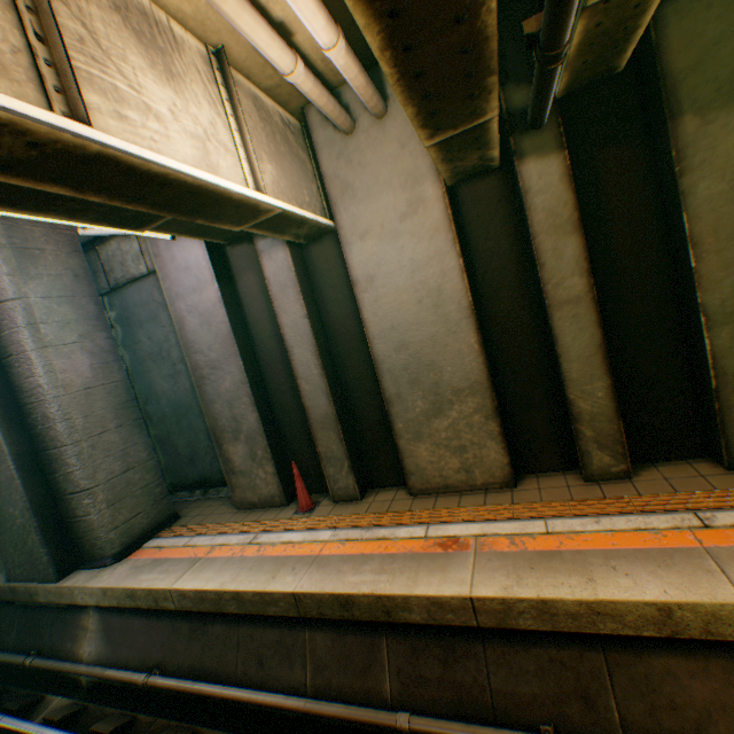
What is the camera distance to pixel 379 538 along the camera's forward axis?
15.5ft

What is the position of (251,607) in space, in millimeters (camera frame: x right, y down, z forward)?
(-1408, 2936, 4484)

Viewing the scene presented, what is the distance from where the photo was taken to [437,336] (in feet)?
16.4

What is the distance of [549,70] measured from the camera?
2988mm

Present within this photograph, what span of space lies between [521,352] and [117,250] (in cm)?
812

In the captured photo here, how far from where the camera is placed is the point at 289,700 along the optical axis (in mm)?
3951

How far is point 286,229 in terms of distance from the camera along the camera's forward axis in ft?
15.8

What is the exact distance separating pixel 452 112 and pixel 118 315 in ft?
26.5

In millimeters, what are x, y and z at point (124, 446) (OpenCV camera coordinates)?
(-4379, 1439, 6625)

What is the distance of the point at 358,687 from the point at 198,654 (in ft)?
7.56

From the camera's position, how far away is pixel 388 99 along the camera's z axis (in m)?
4.61

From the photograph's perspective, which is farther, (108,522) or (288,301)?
(108,522)

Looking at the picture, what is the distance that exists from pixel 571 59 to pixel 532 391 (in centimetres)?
366

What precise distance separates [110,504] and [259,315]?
13.3ft

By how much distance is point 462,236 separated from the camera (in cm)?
496

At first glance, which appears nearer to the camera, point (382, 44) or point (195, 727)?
point (382, 44)

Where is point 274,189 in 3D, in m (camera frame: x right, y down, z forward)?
(-1.07, -2.05, 4.24)

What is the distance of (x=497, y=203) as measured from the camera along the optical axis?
4738 mm

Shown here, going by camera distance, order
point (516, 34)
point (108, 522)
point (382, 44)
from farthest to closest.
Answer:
point (108, 522) → point (516, 34) → point (382, 44)

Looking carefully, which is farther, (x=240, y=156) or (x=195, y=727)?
(x=195, y=727)

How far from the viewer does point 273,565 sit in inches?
188

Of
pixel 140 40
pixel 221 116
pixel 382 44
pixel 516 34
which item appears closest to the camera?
pixel 382 44

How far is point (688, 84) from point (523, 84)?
155 cm
